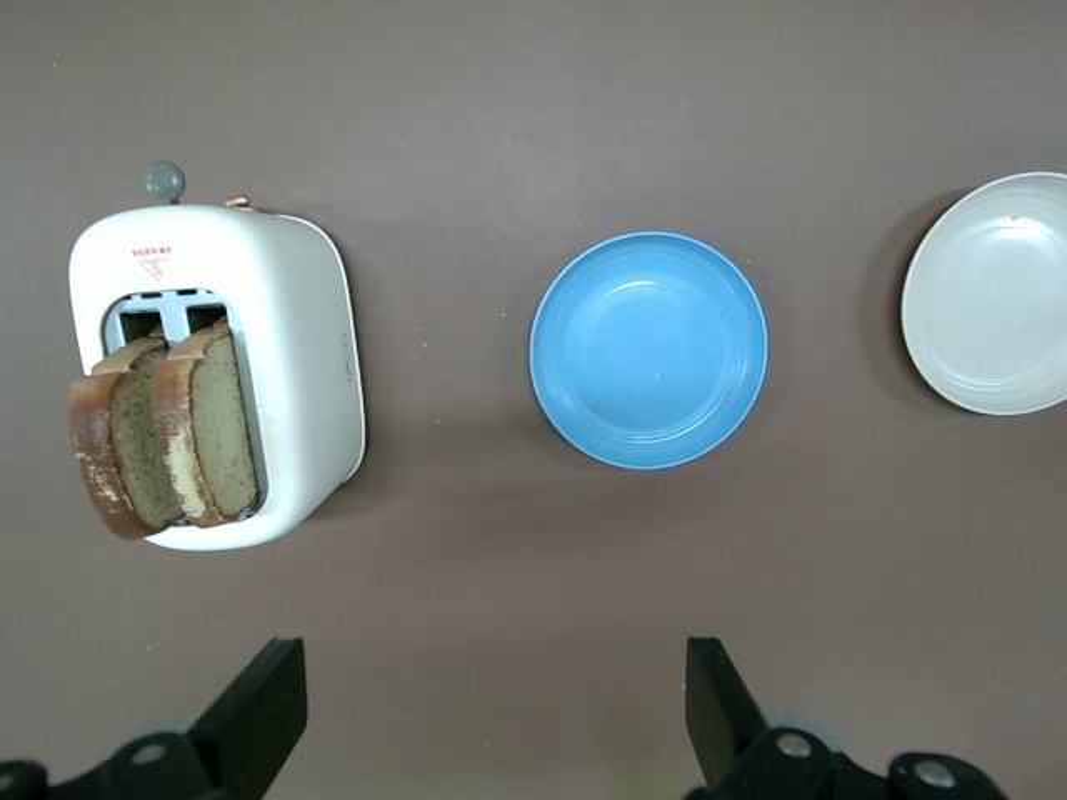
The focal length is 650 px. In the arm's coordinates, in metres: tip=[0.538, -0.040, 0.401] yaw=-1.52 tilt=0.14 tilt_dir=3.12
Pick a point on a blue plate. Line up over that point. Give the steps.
Blue plate: pixel (649, 347)
Spot straight below the gripper: (531, 375)
Error right in the picture: about 0.102 m
Error up in the picture: about 0.019 m
Picture right, in the arm's axes = (cos(yaw), sin(yaw)) = (cos(-1.52), sin(-1.52)) = (0.051, -0.999)
Picture up, in the arm's axes = (-sin(yaw), cos(yaw)) = (0.999, 0.051)
Move = error right * picture right + error up * picture up = 0.102 * (0.051, -0.999) + 0.019 * (0.999, 0.051) = (0.024, -0.101) m
Goal = tip + move = (0.538, -0.040) + (0.024, -0.101) = (0.562, -0.141) m
Length of the move = sqrt(0.024^2 + (-0.101)^2) = 0.104 m
Lined up before the move (within 0.02 m)? 0.104 >= 0.02, so no
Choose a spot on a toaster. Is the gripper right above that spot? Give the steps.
Toaster: pixel (309, 334)
Spot straight below the gripper: (531, 375)
Error right in the picture: about -0.150 m
Error up in the picture: about 0.049 m
Picture right, in the arm's axes = (cos(yaw), sin(yaw)) = (cos(-1.52), sin(-1.52)) = (0.051, -0.999)
Picture up, in the arm's axes = (-sin(yaw), cos(yaw)) = (0.999, 0.051)
Move = error right * picture right + error up * picture up = -0.150 * (0.051, -0.999) + 0.049 * (0.999, 0.051) = (0.041, 0.152) m
Goal = tip + move = (0.538, -0.040) + (0.041, 0.152) = (0.579, 0.112) m
Length of the move = sqrt(0.041^2 + 0.152^2) = 0.157 m
Lined up (within 0.02 m)? 0.157 >= 0.02, so no
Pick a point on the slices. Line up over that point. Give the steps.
Slices: pixel (164, 430)
Spot straight below the gripper: (531, 375)
Error right in the picture: about -0.188 m
Error up in the picture: about 0.014 m (measured parallel to the ground, though from here the point appears below the landing spot)
Picture right, in the arm's axes = (cos(yaw), sin(yaw)) = (cos(-1.52), sin(-1.52)) = (0.051, -0.999)
Picture up, in the arm's axes = (-sin(yaw), cos(yaw)) = (0.999, 0.051)
Move = error right * picture right + error up * picture up = -0.188 * (0.051, -0.999) + 0.014 * (0.999, 0.051) = (0.004, 0.189) m
Goal = tip + move = (0.538, -0.040) + (0.004, 0.189) = (0.542, 0.149) m
Length of the move = sqrt(0.004^2 + 0.189^2) = 0.189 m
Lined up before the move (within 0.02 m)? 0.189 >= 0.02, so no
